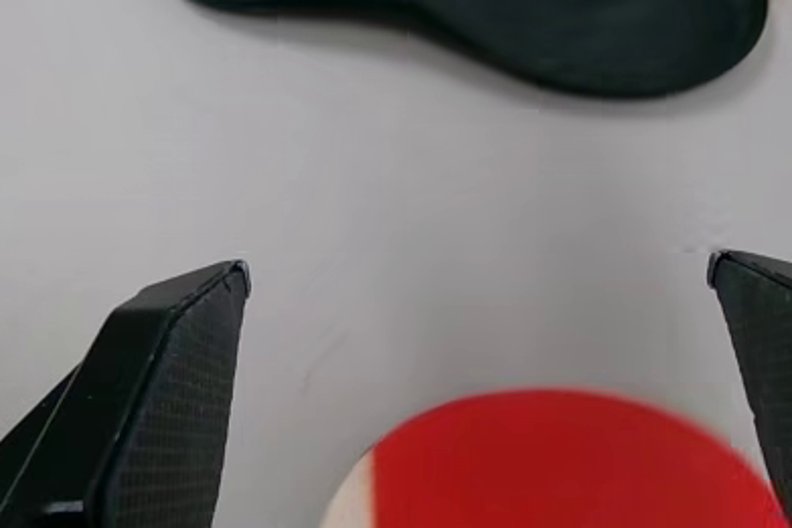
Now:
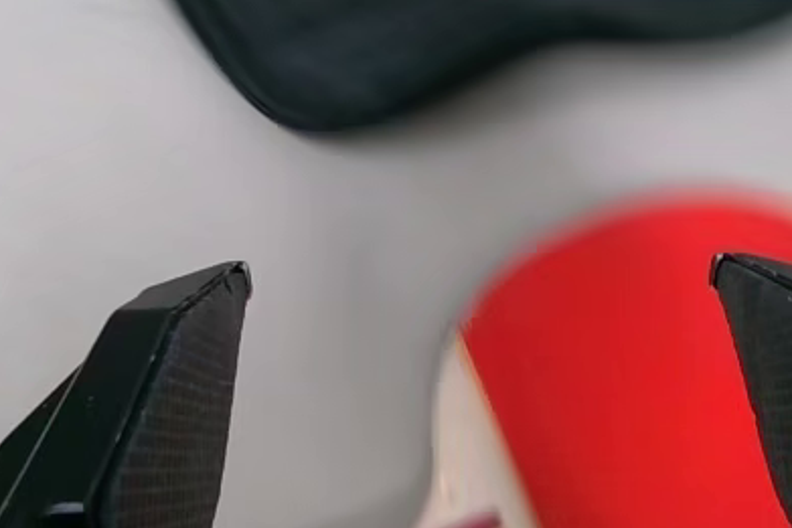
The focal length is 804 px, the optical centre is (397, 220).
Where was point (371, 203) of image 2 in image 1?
[340, 312]
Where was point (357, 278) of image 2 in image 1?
[303, 370]
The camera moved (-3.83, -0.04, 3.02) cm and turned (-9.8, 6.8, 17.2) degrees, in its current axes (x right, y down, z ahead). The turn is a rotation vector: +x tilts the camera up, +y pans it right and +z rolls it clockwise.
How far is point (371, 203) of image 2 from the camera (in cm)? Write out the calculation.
Match in image 1: (340, 312)
Lens distortion: small
Corrected for the turn = (340, 312) rotated by (9.8, -6.8, -17.2) degrees = (254, 203)
Disparity in x = 254 − 371 = -117 px
Pixels from centre = 254 − 397 = -143 px
Depth = (focal length × move right − pixels from centre × move ahead) / disparity = (804 × (-3.83) − (-143) × 3.02) / (-117) = (-3079.32 − (-431.86)) / (-117) = -2647.46 / (-117) = 22.6 cm
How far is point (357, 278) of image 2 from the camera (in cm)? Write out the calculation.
Match in image 1: (303, 370)
Lens distortion: small
Corrected for the turn = (303, 370) rotated by (9.8, -6.8, -17.2) degrees = (237, 269)
Disparity in x = 237 − 357 = -120 px
Pixels from centre = 237 − 397 = -160 px
Depth = (focal length × move right − pixels from centre × move ahead) / disparity = (804 × (-3.83) − (-160) × 3.02) / (-120) = (-3079.32 − (-483.2)) / (-120) = -2596.12 / (-120) = 21.6 cm
